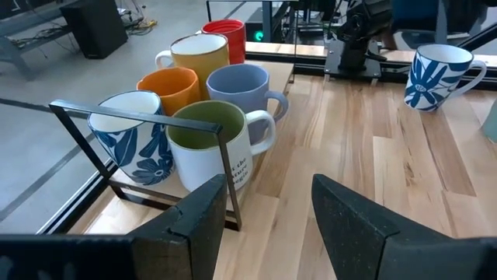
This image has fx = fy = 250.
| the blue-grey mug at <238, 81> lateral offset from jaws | Left 2.9 cm |
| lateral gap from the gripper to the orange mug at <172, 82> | Left 13.3 cm |
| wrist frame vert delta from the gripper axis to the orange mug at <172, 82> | Up 1.0 cm |
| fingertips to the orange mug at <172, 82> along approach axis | 30.3 cm |
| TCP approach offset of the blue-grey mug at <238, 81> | 29.8 cm |
